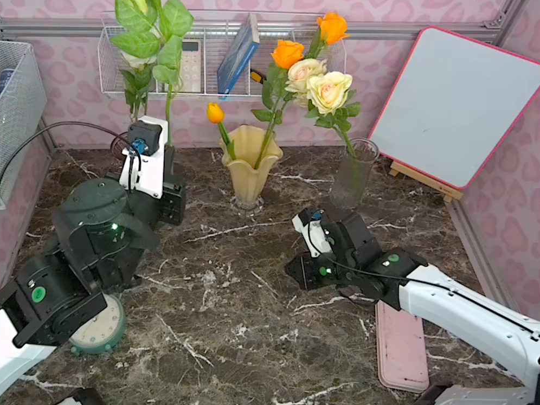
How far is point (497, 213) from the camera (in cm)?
102.8
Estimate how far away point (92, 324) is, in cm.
86.0
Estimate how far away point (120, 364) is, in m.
0.835
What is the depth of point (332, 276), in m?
0.702
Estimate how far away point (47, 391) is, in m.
0.809
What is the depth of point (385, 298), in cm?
59.8
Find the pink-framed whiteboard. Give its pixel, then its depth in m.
(447, 110), 0.926 m
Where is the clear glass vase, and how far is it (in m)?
(360, 152), 1.002 m
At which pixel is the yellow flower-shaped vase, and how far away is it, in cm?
(247, 178), 94.0 cm
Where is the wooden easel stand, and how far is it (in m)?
(448, 193), 1.080 m
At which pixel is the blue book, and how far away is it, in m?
(236, 62), 0.912 m
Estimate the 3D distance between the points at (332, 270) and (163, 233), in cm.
48.7
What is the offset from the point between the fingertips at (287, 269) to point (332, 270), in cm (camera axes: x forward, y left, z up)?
-13.3, -5.7, 2.8
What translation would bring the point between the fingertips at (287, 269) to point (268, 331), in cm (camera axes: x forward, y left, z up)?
4.4, 3.3, -14.4
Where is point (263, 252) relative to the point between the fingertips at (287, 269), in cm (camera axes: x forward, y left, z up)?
16.4, 3.2, 0.3
